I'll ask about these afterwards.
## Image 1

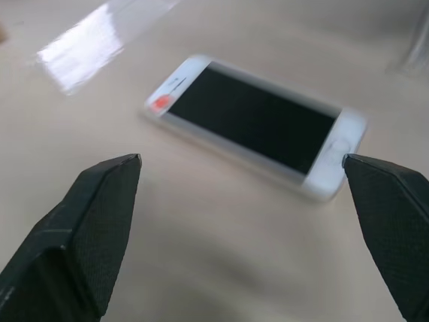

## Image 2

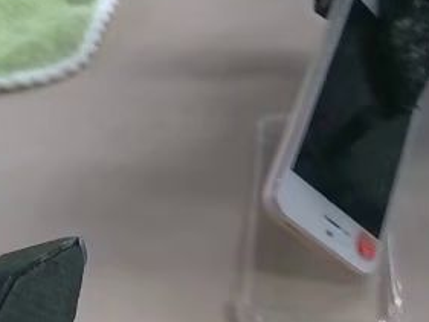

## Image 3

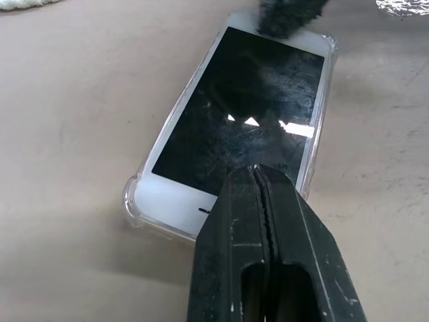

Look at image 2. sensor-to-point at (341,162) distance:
21 cm
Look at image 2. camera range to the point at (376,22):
24 cm
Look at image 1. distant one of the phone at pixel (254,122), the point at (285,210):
the phone at pixel (254,122)
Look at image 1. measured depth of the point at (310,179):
14 cm
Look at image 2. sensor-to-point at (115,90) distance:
32 cm
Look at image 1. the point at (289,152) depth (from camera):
15 cm
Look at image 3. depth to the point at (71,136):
12 cm
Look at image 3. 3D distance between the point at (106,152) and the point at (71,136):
2 cm
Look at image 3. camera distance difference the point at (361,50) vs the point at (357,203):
4 cm
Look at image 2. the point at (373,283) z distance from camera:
21 cm
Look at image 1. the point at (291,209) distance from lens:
13 cm
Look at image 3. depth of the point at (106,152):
12 cm
